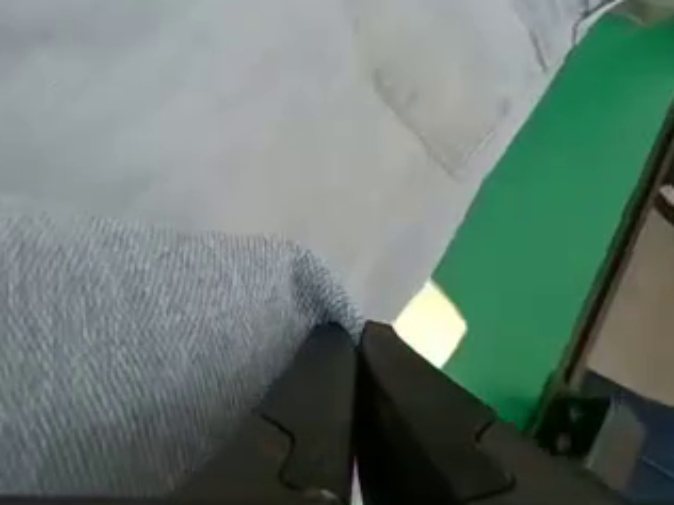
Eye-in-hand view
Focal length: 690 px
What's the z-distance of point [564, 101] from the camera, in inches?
Around 19.0 inches
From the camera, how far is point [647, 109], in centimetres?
Around 52.7 centimetres
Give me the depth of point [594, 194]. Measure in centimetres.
Around 47.5 centimetres
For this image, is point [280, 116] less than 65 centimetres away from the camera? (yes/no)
Yes
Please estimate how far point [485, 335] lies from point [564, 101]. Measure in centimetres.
Around 18.3 centimetres
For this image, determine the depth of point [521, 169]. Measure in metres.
Around 0.447 metres
